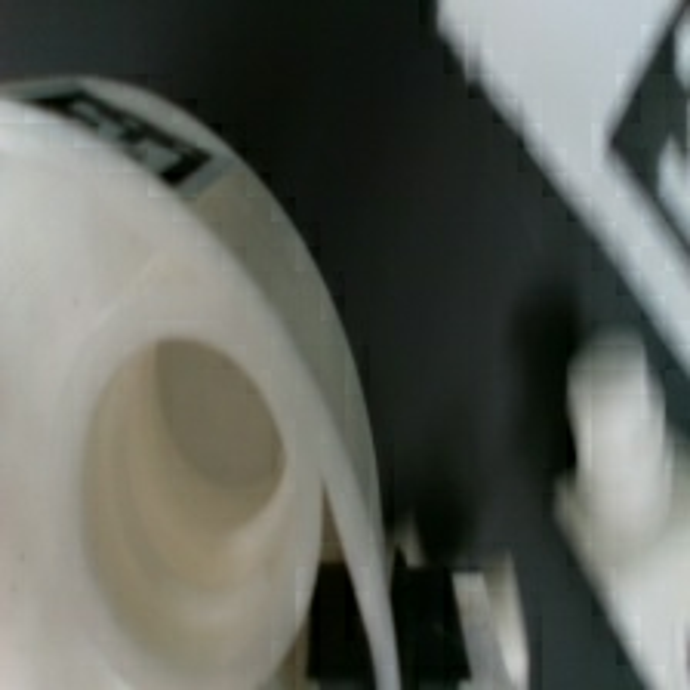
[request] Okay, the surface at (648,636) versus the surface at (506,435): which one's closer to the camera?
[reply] Closer: the surface at (648,636)
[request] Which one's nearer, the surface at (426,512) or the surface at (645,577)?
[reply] The surface at (645,577), it seems.
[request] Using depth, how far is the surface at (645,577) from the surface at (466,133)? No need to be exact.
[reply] That's roughly 85 mm.
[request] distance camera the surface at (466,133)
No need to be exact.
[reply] Maybe 139 mm.
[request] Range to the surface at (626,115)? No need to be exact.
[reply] It's about 139 mm away.
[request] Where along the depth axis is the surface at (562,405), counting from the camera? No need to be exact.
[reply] Looks like 156 mm.
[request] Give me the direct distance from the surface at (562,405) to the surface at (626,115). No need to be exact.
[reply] 52 mm
